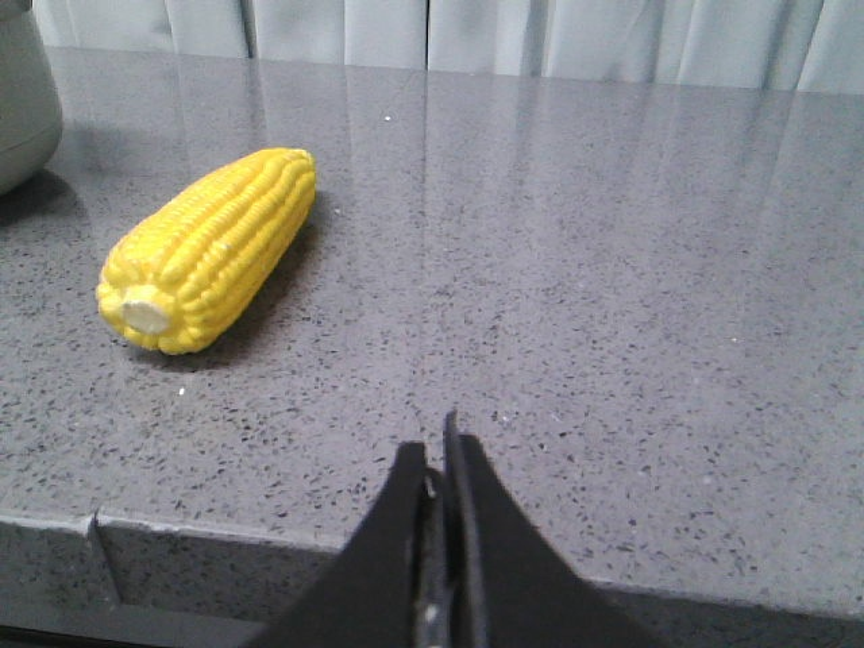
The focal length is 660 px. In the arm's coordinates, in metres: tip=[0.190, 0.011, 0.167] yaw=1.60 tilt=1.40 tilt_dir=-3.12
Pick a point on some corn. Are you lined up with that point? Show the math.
Corn: pixel (186, 270)
Where the gripper would land if lowered vertically: below the picture
Gap right in the picture ≈ -0.088 m
Gap up in the picture ≈ 0.126 m
Picture right, in the arm's axes = (cos(yaw), sin(yaw)) = (cos(1.60), sin(1.60)) = (-0.029, 1.000)
Picture up, in the arm's axes = (-sin(yaw), cos(yaw)) = (-1.000, -0.029)
Move = gap right · picture right + gap up · picture up = -0.088 · (-0.029, 1.000) + 0.126 · (-1.000, -0.029) = (-0.123, -0.092) m
Target = tip + move = (0.190, 0.011) + (-0.123, -0.092) = (0.067, -0.081) m
Distance to move = √((-0.123)² + (-0.092)²) = 0.154 m
Lined up (within 0.02 m)? 0.154 ≥ 0.02, so no
